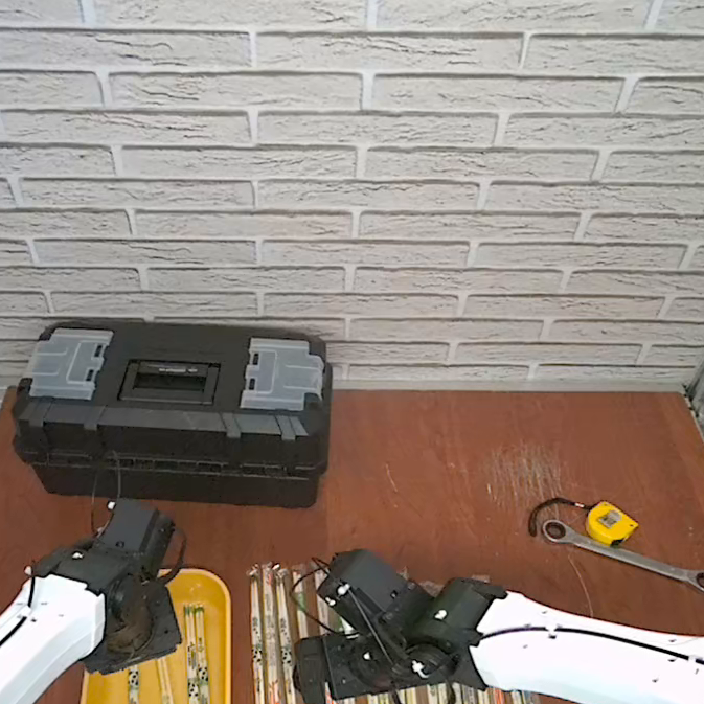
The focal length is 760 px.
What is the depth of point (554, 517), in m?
1.076
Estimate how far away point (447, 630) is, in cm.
60.0
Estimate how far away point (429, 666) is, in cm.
60.8
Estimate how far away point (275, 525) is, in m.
1.065
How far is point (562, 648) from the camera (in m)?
0.555
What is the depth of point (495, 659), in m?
0.570
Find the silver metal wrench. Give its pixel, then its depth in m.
(560, 532), 1.053 m
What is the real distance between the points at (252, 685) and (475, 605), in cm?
38.9
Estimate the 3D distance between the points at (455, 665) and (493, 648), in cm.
4.6
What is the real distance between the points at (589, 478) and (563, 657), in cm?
63.9
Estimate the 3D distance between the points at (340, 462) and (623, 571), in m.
0.420
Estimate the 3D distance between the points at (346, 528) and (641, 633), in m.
0.563
